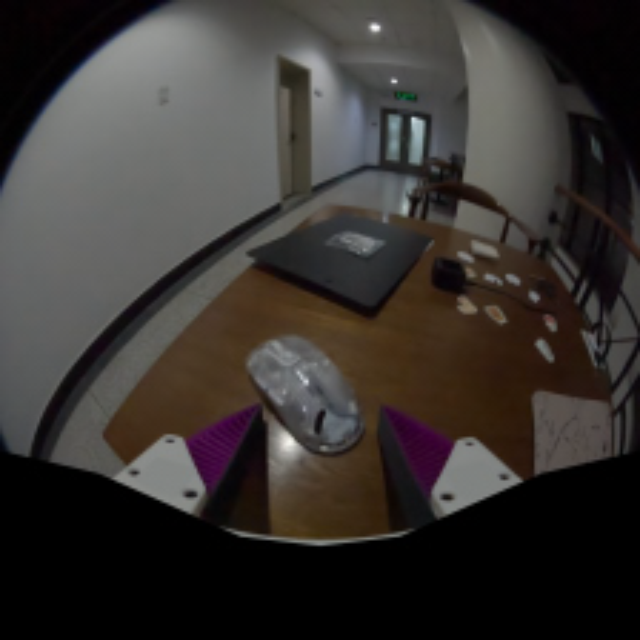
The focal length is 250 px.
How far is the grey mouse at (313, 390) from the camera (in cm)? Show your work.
Real size ≈ 6.0 cm
Edges: (278, 415), (339, 373)
Size in the image = √((339 − 278)² + (415 − 373)²) = 74 px
Depth = focal length × real size ÷ size in the image = 250 × 6.0 ÷ 74 = 20.3 cm
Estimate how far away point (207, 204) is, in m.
1.804
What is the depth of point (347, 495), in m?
0.150
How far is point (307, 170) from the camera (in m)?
3.253
